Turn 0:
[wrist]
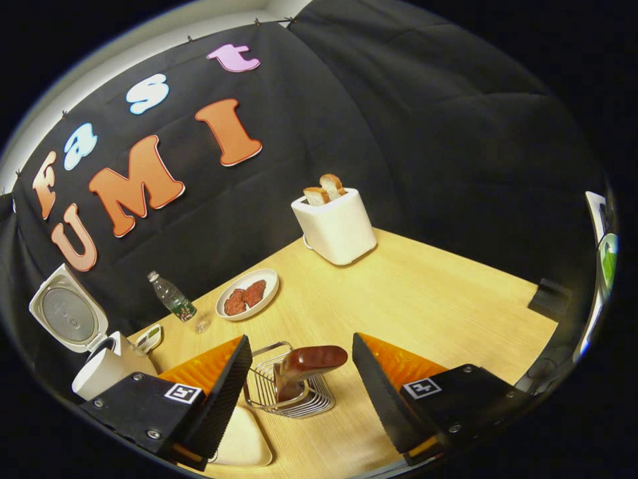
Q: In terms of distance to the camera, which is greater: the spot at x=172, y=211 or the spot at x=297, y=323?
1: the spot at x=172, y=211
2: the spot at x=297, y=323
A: 1
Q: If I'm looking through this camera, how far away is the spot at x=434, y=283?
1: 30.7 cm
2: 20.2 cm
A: 1
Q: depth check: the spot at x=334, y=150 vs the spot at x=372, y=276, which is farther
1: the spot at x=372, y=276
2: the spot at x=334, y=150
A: 2
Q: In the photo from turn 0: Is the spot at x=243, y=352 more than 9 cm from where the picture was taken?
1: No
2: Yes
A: 2
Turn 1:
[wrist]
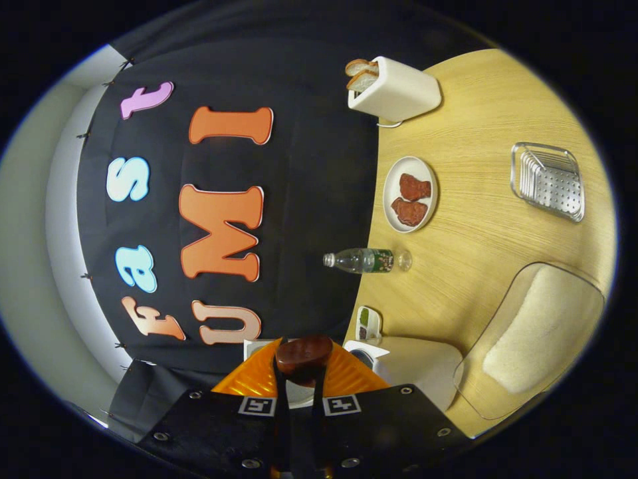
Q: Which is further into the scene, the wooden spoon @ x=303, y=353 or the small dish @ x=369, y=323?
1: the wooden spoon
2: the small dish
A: 2
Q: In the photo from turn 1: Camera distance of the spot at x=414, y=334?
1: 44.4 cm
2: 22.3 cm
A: 1
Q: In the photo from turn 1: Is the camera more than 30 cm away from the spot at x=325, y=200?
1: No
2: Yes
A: 2
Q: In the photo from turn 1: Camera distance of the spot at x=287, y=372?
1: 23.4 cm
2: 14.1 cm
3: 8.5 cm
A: 3
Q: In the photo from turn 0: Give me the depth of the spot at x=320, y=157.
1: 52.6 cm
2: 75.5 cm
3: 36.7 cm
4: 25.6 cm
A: 2
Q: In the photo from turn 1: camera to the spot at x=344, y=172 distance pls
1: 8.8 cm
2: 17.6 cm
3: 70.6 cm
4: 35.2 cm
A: 3
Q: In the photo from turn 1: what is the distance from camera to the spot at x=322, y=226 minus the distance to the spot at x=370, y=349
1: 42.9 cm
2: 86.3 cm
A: 1
